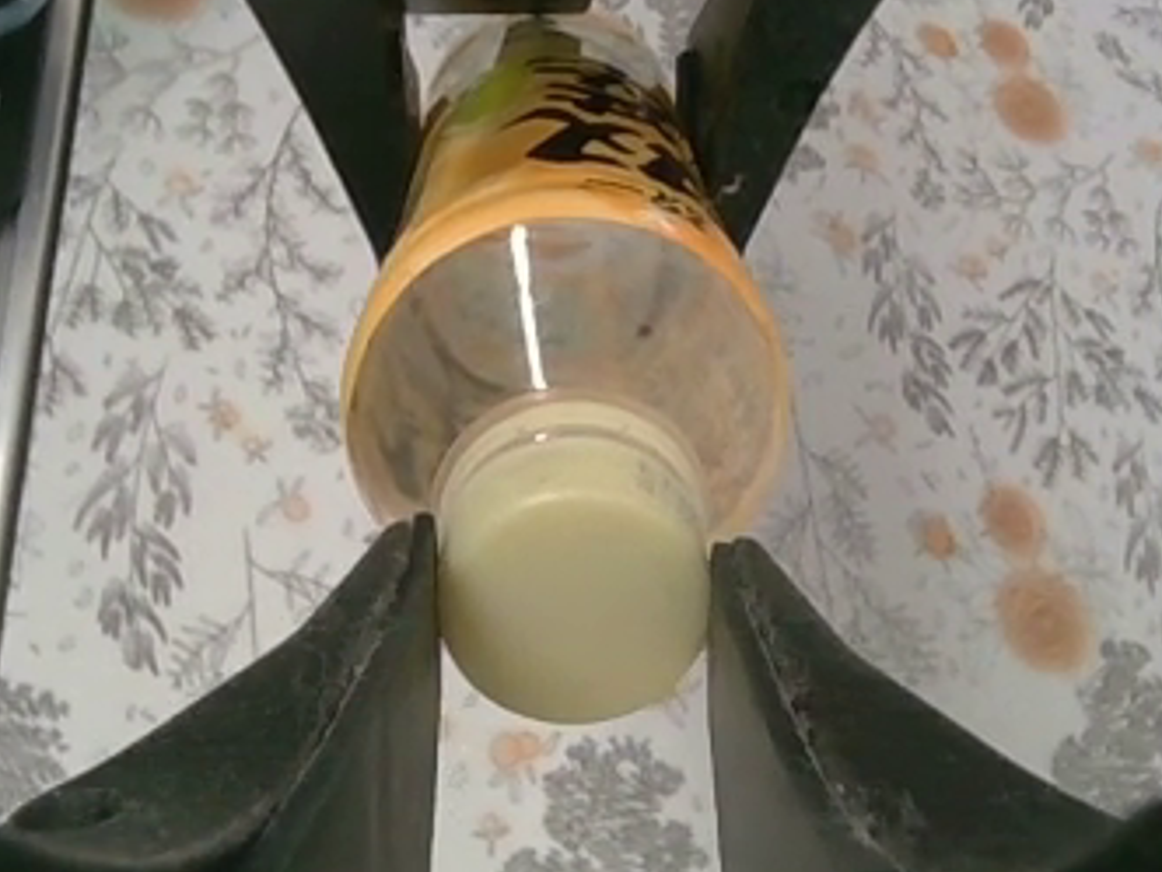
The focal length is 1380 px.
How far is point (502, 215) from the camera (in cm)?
17.4
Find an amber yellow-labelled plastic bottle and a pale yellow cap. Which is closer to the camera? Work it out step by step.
Amber yellow-labelled plastic bottle: at (565, 372), depth ≈ 16.9 cm
Pale yellow cap: at (572, 513), depth ≈ 13.8 cm
Depths: 13.8 < 16.9
Answer: pale yellow cap
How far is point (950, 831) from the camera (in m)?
0.07
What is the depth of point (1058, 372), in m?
0.60
